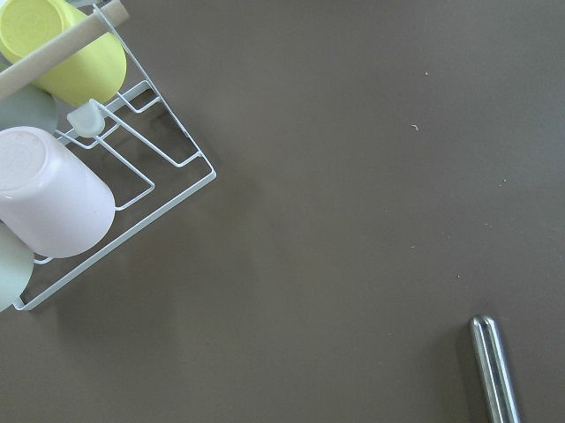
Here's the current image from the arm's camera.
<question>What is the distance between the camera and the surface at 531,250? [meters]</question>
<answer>0.386 meters.</answer>
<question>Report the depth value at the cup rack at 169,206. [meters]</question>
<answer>0.412 meters.</answer>
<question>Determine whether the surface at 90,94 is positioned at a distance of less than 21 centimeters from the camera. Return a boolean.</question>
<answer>False</answer>
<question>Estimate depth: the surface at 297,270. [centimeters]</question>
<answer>39.3 centimeters.</answer>
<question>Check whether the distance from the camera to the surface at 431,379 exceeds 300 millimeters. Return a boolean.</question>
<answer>True</answer>
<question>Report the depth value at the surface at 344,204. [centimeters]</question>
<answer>40.6 centimeters.</answer>
